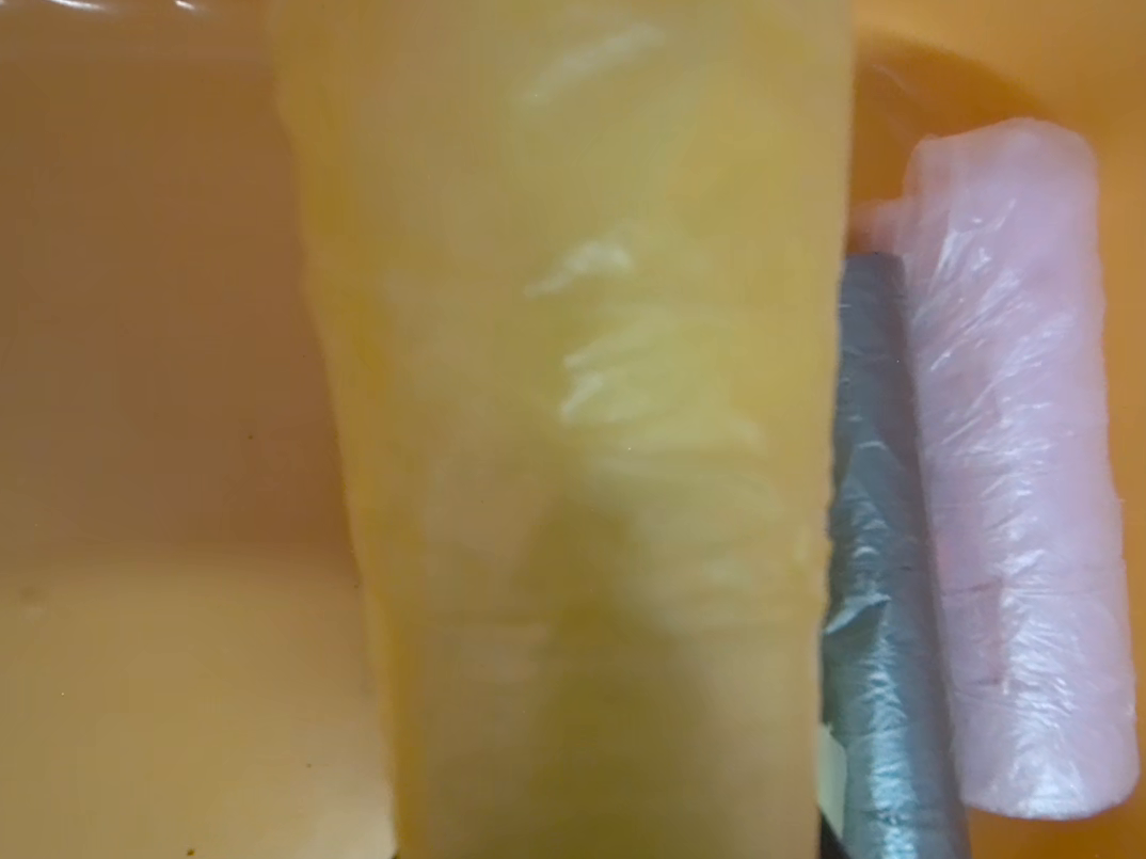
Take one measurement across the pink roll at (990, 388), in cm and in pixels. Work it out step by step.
True size ≈ 13.9 cm
Endpoints: (971, 133), (1023, 817)
Size in pixels = √((1023 - 971)² + (817 - 133)²) = 686 px
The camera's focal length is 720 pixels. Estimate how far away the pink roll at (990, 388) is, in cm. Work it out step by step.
Depth = focal length × true size / size in pixels = 720 × 13.9 / 686 = 14.6 cm
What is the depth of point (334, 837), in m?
0.145
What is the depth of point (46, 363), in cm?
13.1
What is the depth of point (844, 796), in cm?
13.6
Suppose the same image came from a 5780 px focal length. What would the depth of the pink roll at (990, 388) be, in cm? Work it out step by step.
Depth = focal length × true size / size in pixels = 5780 × 13.9 / 686 = 117.1 cm
